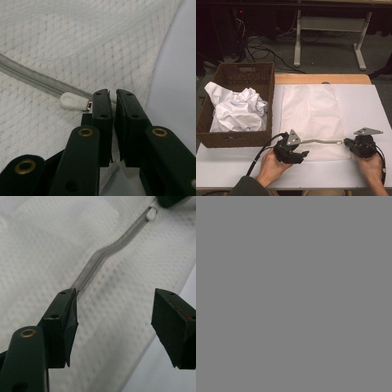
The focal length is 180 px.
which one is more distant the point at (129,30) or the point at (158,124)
point at (129,30)
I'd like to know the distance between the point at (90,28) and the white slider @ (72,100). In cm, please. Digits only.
7.8
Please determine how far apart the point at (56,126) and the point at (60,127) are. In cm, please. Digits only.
0.3
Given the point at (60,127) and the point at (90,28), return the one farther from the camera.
point at (90,28)
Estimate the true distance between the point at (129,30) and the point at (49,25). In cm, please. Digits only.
6.8
